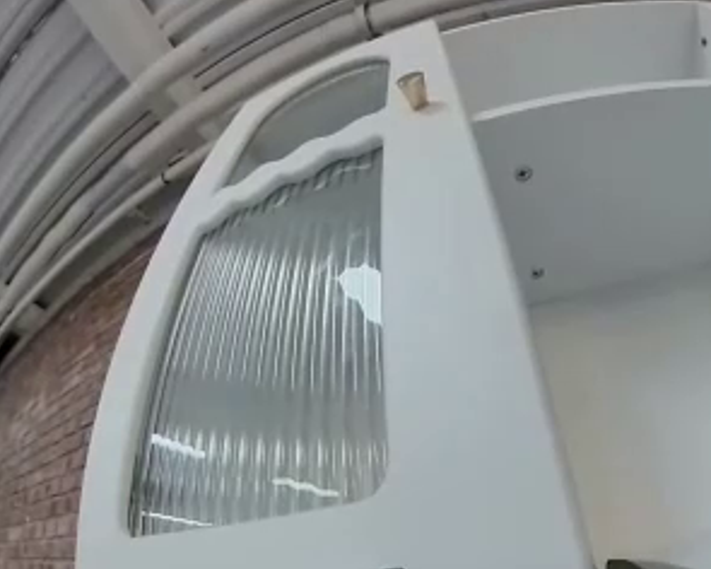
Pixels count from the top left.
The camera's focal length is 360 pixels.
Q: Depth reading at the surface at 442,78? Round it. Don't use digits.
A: eleven inches
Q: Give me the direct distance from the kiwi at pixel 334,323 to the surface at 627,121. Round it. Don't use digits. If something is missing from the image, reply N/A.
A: N/A
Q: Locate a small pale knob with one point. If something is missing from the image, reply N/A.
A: 415,90
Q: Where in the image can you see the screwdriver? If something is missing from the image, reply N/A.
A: N/A
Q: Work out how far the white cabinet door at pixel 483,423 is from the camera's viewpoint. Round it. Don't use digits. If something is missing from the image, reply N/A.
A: four inches
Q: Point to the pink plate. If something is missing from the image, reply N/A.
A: N/A
